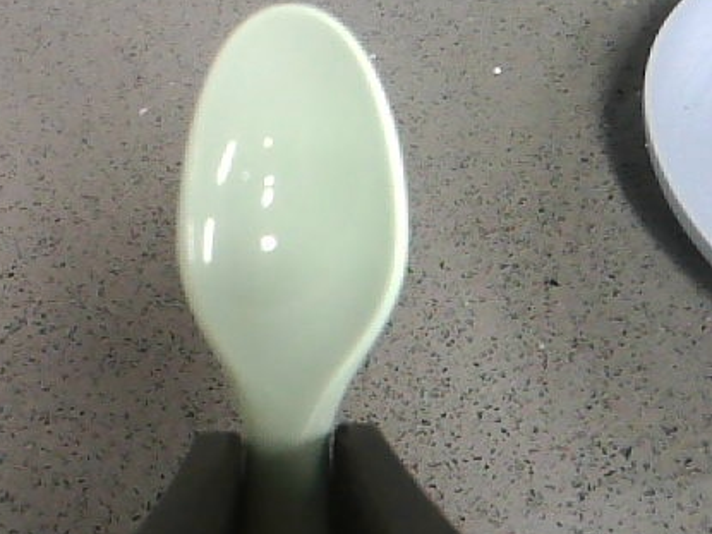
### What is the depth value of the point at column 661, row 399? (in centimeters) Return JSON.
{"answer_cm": 31.5}

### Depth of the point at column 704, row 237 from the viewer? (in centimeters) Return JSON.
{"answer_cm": 32.5}

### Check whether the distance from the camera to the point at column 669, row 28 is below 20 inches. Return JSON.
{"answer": true}

